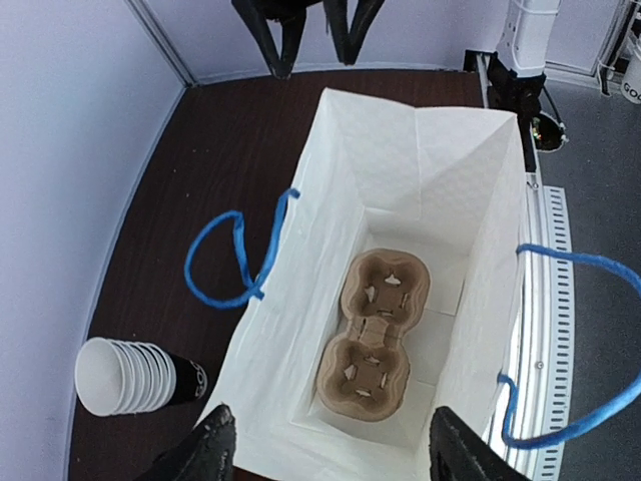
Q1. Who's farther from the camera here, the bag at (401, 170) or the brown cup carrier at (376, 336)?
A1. The brown cup carrier

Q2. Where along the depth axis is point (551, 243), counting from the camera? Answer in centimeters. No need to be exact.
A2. 43 centimeters

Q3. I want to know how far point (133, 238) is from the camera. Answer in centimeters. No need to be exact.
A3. 60 centimeters

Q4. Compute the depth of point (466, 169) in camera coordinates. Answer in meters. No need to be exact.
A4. 0.28 meters

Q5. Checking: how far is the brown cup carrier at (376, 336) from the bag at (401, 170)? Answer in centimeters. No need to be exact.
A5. 20 centimeters

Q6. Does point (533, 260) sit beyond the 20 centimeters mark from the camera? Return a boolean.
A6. True

